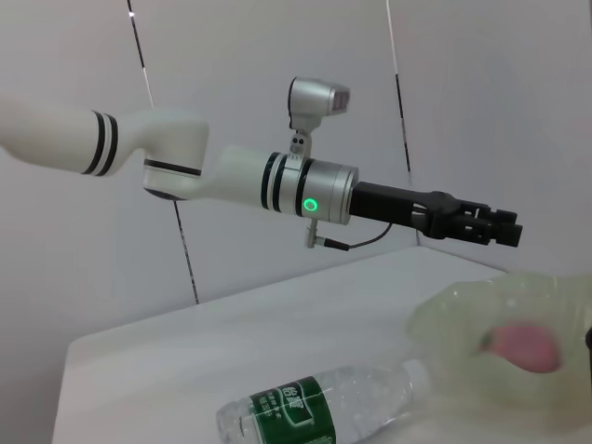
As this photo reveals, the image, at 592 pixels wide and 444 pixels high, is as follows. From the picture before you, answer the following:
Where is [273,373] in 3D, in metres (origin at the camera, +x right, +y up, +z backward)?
(-0.024, -0.163, -0.607)

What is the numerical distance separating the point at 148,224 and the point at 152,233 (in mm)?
14

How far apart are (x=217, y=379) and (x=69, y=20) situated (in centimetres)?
51.9

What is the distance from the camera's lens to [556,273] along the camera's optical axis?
2.261ft

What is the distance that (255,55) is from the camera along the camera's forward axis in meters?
0.851

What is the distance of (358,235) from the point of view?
3.124 ft

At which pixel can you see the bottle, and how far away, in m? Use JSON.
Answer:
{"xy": [316, 409], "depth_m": 0.434}

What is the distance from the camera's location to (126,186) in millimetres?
837

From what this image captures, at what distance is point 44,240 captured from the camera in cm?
81.9

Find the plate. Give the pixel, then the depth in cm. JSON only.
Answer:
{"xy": [502, 325], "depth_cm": 56.8}

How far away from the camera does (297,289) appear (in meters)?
0.870

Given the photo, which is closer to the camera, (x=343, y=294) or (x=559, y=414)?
(x=559, y=414)

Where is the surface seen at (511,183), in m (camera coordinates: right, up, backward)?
(0.277, 0.049, -0.726)

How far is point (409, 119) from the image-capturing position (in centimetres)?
91.4

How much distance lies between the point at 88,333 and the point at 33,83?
368 millimetres

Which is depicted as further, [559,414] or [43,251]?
[43,251]

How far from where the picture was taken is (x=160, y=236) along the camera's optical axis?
34.00 inches

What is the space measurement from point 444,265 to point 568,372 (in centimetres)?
43.4

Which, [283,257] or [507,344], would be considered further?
[283,257]
